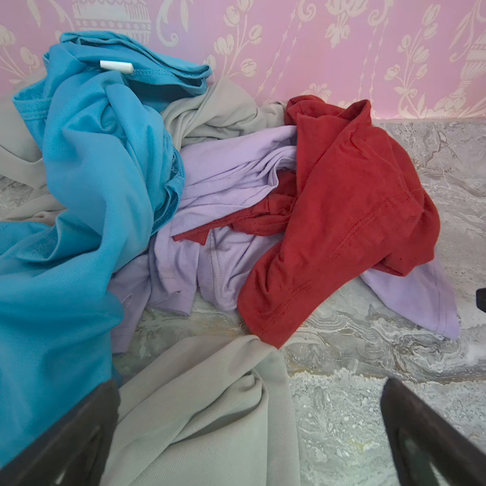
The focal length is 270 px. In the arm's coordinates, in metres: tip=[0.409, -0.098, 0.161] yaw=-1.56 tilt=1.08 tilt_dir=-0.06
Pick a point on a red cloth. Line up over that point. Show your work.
Red cloth: at (354, 209)
Where the gripper would land: (224, 420)
Offset right in the image ≈ 0.102 m
Offset up in the image ≈ 0.143 m
Image right, in the arm's axes = (cos(yaw), sin(yaw)) = (cos(-1.56), sin(-1.56)) = (0.011, -1.000)
Image up, in the arm's axes = (-sin(yaw), cos(yaw)) = (1.000, 0.011)
Move = offset right × image right + offset up × image up = 0.102 × (0.011, -1.000) + 0.143 × (1.000, 0.011) = (0.144, -0.100) m
Goal = tip + move = (0.409, -0.098) + (0.144, -0.100) = (0.553, -0.198) m
Length of the move = √(0.144² + (-0.100)²) = 0.175 m
Lined up before the move (within 0.02 m)? 0.175 ≥ 0.02, so no
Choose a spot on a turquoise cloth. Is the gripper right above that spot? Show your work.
Turquoise cloth: at (22, 312)
Where the gripper would land: (224, 420)
Offset right in the image ≈ -0.114 m
Offset up in the image ≈ 0.040 m
Image right, in the arm's axes = (cos(yaw), sin(yaw)) = (cos(-1.56), sin(-1.56)) = (0.011, -1.000)
Image up, in the arm's axes = (-sin(yaw), cos(yaw)) = (1.000, 0.011)
Move = offset right × image right + offset up × image up = -0.114 × (0.011, -1.000) + 0.040 × (1.000, 0.011) = (0.039, 0.114) m
Goal = tip + move = (0.409, -0.098) + (0.039, 0.114) = (0.448, 0.016) m
Length of the move = √(0.039² + 0.114²) = 0.120 m
Lined up (within 0.02 m)? 0.120 ≥ 0.02, so no
